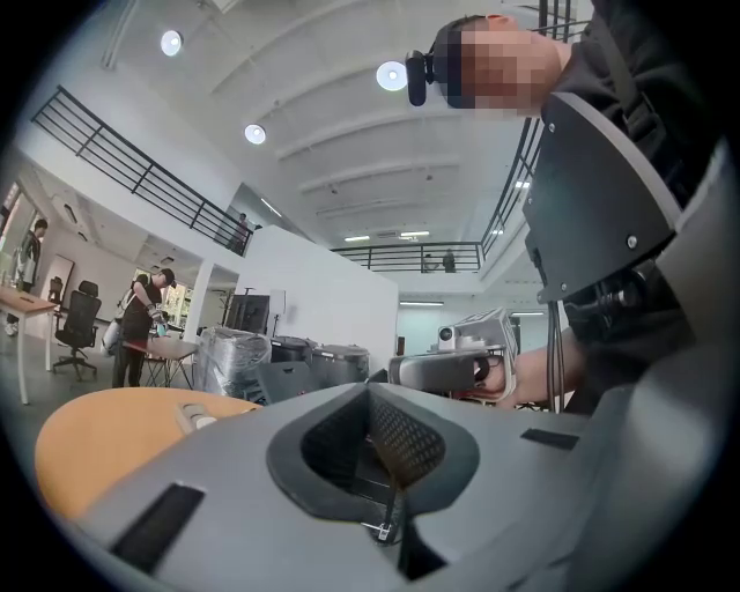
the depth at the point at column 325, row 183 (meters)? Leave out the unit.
6.609

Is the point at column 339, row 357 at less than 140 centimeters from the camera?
no

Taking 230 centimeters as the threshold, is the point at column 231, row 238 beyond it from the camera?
yes

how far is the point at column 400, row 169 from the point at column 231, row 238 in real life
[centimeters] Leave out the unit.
654.1

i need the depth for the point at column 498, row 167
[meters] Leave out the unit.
4.628

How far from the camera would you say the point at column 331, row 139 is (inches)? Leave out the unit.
190.3

